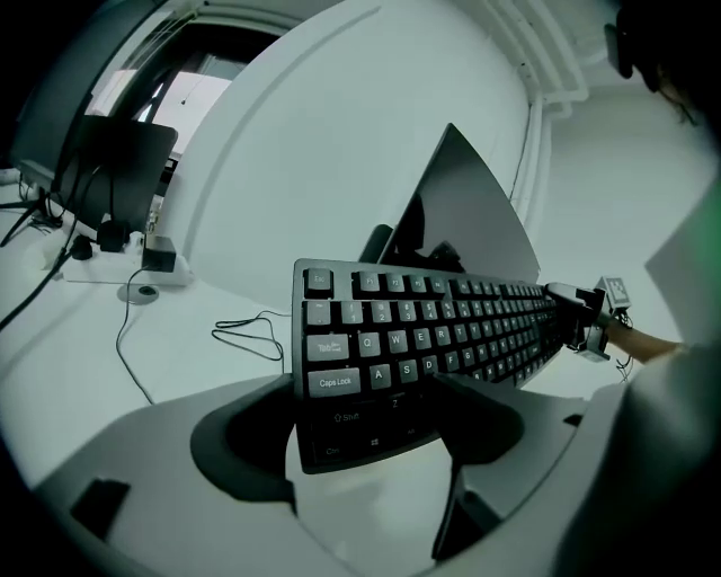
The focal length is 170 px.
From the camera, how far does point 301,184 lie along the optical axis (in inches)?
13.58

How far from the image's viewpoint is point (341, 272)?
0.362 ft

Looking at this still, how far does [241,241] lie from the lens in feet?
1.101

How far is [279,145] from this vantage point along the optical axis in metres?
0.297

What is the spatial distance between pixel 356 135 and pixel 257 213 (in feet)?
1.025

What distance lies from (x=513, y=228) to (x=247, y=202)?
2.106 feet

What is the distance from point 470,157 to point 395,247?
23.9 cm

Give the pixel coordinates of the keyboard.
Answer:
(429, 333)

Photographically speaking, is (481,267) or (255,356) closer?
(255,356)

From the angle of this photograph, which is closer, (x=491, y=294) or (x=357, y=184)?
(x=491, y=294)

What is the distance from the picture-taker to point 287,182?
1.090ft

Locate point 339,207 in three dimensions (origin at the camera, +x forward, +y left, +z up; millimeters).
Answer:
(394, 59, 202)

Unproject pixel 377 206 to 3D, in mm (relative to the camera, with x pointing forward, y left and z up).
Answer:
(421, -38, 218)

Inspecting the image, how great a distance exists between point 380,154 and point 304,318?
0.478m

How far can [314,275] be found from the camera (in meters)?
0.103

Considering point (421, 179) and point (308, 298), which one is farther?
point (421, 179)

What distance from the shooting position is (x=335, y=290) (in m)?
0.106

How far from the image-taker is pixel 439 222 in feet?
0.859
